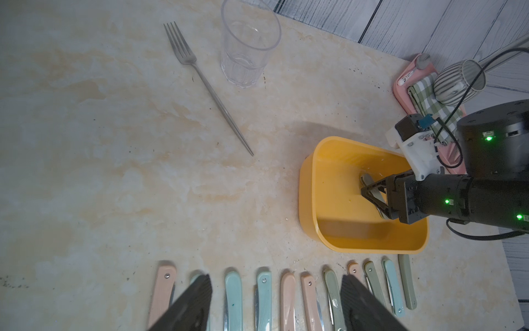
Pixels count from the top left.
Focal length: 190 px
**How far from the camera would you say the storage box @ (308, 200) is? (in cm) Digits only.**
26.9

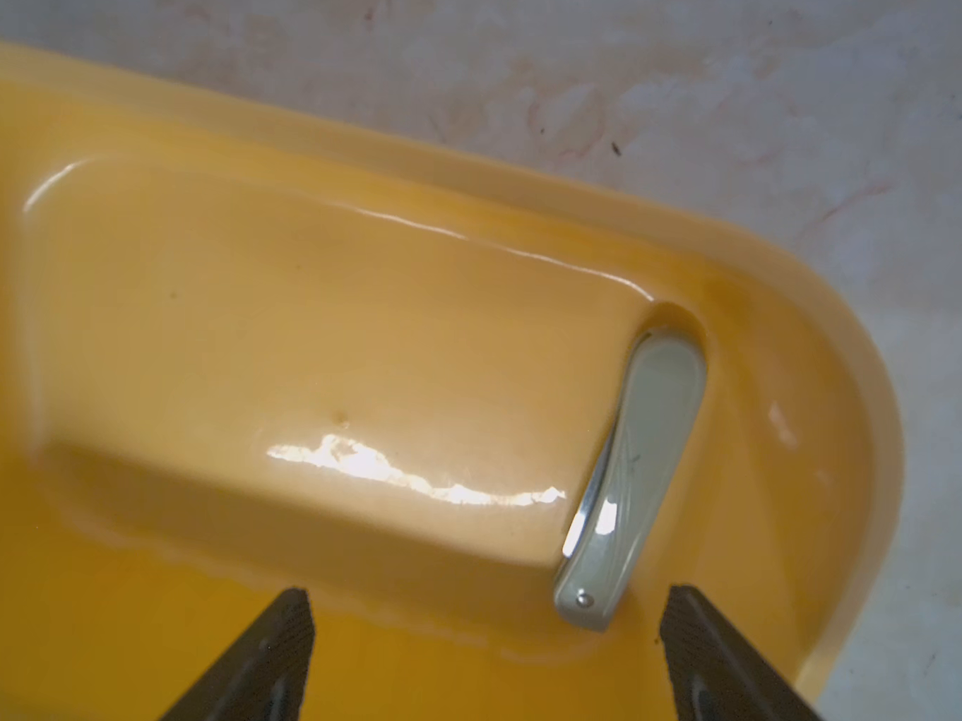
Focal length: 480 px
**How far from the camera would you say the folded fruit knife is? (in cm) Digits only.**
13.8

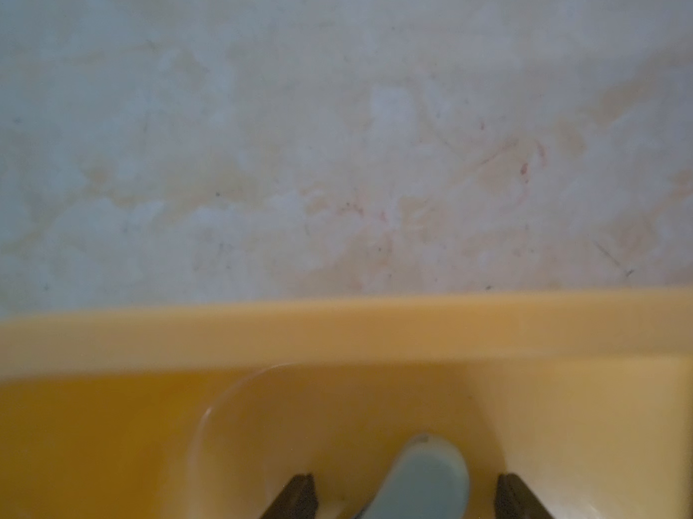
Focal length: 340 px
**How far from the camera would you say the blue-grey knife @ (416, 517) is? (in cm) Digits only.**
8.1

